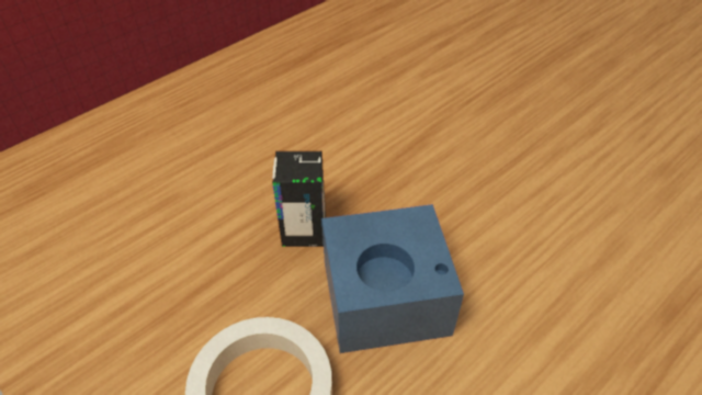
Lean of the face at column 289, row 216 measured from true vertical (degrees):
0
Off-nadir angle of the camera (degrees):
42
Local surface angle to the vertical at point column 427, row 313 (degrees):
0
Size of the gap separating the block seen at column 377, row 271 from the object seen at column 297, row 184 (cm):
1.7
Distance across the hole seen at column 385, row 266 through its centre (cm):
4.3
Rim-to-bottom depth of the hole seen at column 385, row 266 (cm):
1.8
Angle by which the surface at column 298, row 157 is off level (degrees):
0
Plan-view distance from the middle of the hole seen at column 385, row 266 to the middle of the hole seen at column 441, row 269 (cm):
4.2
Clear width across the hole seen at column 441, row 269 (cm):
1.0
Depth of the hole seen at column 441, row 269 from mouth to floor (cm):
0.9
